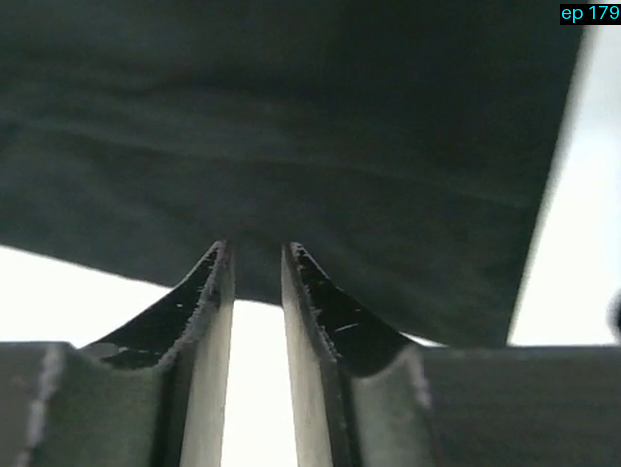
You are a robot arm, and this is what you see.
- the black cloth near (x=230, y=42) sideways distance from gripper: 0.009 m left.
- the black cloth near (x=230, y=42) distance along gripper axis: 0.065 m.
